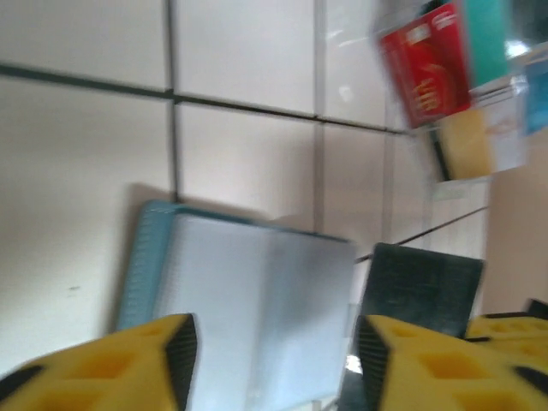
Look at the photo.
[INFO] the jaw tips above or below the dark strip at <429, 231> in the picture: Below
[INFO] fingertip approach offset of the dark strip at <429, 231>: 0.25 m
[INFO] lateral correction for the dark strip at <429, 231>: Right: 0.17 m
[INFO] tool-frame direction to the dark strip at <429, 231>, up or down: Down
